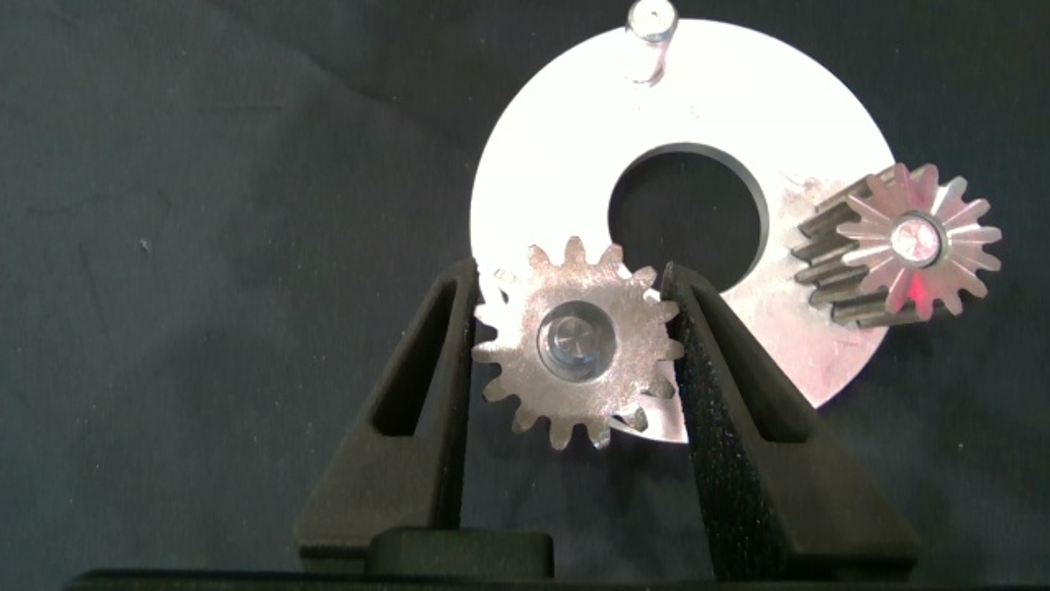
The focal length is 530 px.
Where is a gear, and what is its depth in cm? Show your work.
Position in the image: (581, 343)
Edges: (477, 359), (665, 331)
Span in pixels = √((665 - 477)² + (359 - 331)²) = 190 px
True span ≈ 3.7 cm
Distance from the camera = focal length · true span / span in pixels = 530 · 3.7 / 190 = 10.3 cm
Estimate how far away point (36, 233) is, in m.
0.180
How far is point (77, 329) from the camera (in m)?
0.175
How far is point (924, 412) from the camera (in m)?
0.165
